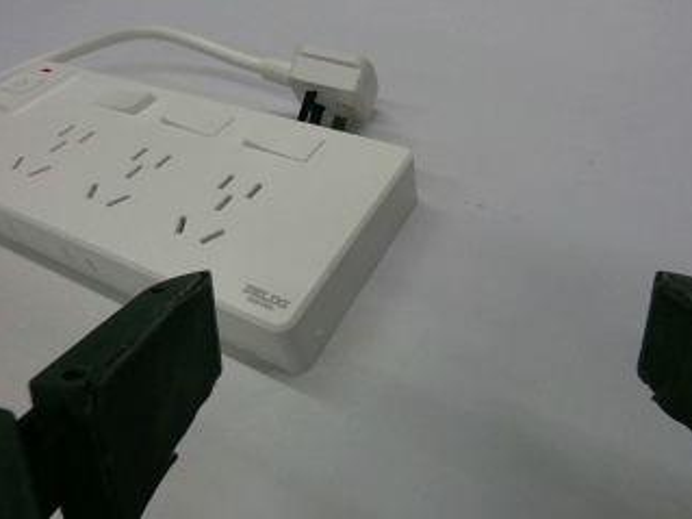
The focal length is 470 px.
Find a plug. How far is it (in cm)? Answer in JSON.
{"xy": [330, 77], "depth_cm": 19.8}
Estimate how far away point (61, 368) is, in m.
0.062
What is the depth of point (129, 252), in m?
0.150
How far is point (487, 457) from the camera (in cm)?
12.5
